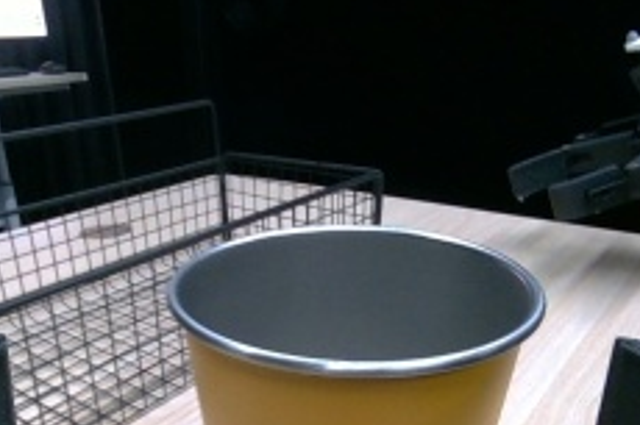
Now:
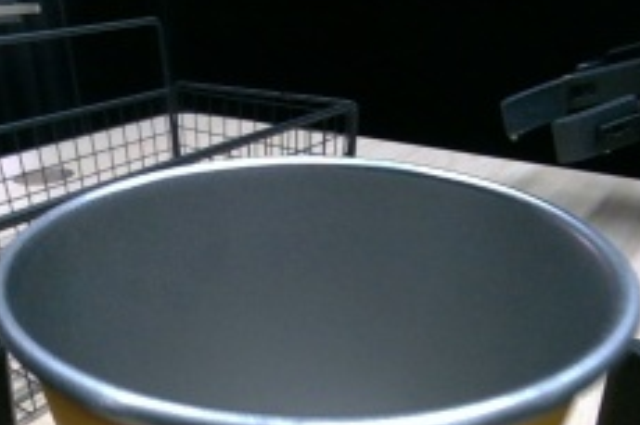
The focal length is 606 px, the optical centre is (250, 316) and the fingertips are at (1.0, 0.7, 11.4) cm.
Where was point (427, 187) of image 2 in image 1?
[427, 247]
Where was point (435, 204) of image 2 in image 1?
[433, 258]
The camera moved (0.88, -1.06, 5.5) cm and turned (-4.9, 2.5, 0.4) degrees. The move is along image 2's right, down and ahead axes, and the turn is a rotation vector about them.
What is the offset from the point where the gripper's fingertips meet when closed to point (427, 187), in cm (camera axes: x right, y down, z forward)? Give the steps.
Match in image 1: (427, 247)
Lens distortion: small
With the camera's turn undone = (427, 247) rotated by (4.9, -2.5, -0.4) degrees = (400, 194)
Disparity in x = 400 - 427 = -27 px
Pixels from centre = 400 - 250 = 150 px
Depth = (focal length * move right - pixels from centre * move ahead) / disparity = (606 * 0.88 - 150 * 5.5) / (-27) = (533.28 - 825) / (-27) = -291.72 / (-27) = 10.8 cm
Right of the camera = (x - centre x) * depth / focal length = (427 - 250) * 10.8 / 606 = 3.2 cm
Down from the camera = (y - centre y) * depth / focal length = (187 - 316) * 10.8 / 606 = -2.3 cm
Offset = (right, down, depth) - fingertips = (3.2, -2.3, 10.8) - (1.0, 0.7, 11.4) = (2.2, -3.0, -0.6) cm
Is that point where the fingertips would close? no
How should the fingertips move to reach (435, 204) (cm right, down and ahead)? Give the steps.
Match in image 1: (433, 258)
Lens distortion: small
With the camera's turn undone = (433, 258) rotated by (4.9, -2.5, -0.4) degrees = (406, 205)
Disparity in x = 406 - 435 = -29 px
Pixels from centre = 406 - 250 = 156 px
Depth = (focal length * move right - pixels from centre * move ahead) / disparity = (606 * 0.88 - 156 * 5.5) / (-29) = (533.28 - 858) / (-29) = -324.72 / (-29) = 11.2 cm
Right of the camera = (x - centre x) * depth / focal length = (435 - 250) * 11.2 / 606 = 3.4 cm
Down from the camera = (y - centre y) * depth / focal length = (204 - 316) * 11.2 / 606 = -2.1 cm
Offset = (right, down, depth) - fingertips = (3.4, -2.1, 11.2) - (1.0, 0.7, 11.4) = (2.4, -2.8, -0.2) cm
Is that point where the fingertips would close? no
